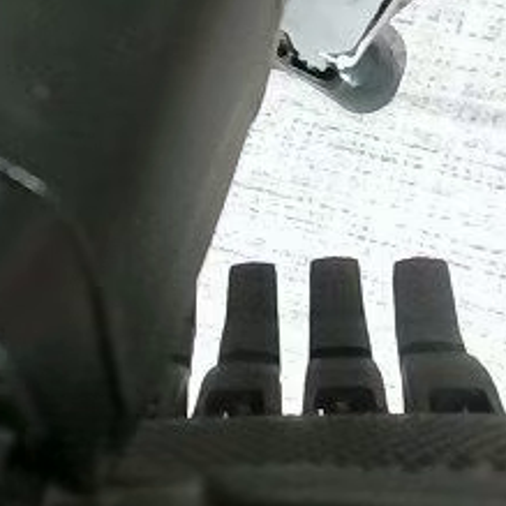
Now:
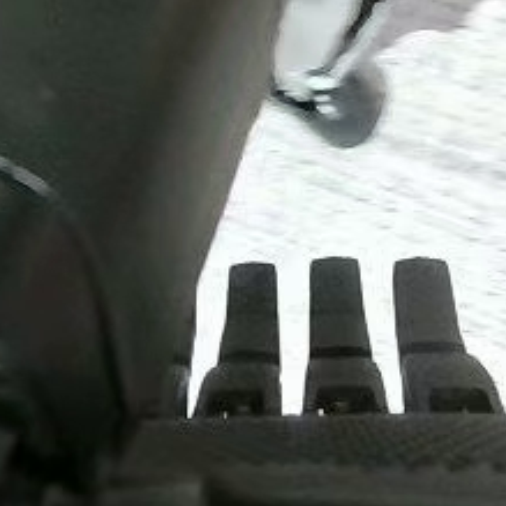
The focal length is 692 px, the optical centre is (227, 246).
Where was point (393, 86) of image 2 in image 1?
[411, 44]
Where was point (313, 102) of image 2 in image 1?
[335, 70]
